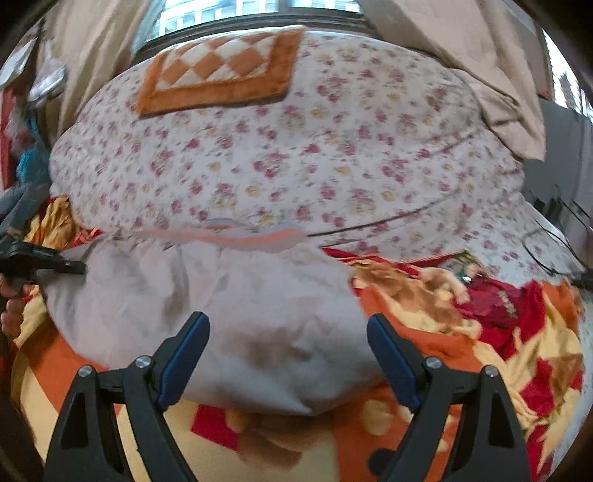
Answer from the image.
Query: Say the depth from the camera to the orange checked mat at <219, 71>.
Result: About 36.9 centimetres.
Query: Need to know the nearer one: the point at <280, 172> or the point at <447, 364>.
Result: The point at <447, 364>.
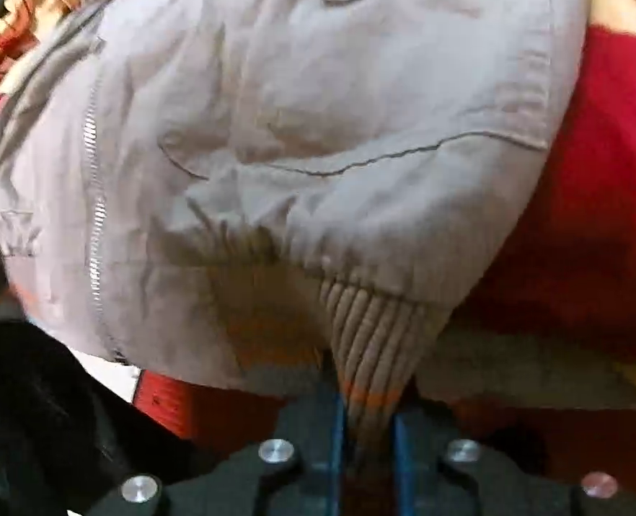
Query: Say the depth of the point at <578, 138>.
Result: About 11.0 centimetres.
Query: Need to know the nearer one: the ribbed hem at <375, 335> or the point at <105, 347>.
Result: The ribbed hem at <375, 335>.
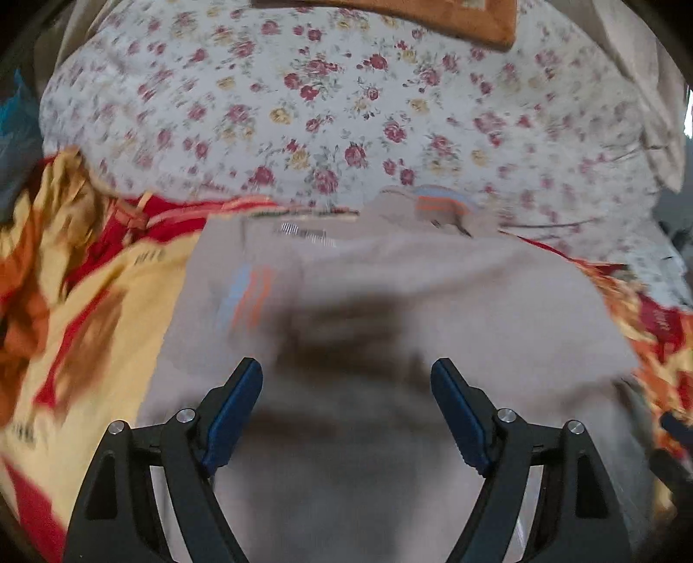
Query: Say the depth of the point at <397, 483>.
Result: About 11.6 centimetres.
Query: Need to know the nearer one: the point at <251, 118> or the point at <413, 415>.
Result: The point at <413, 415>.
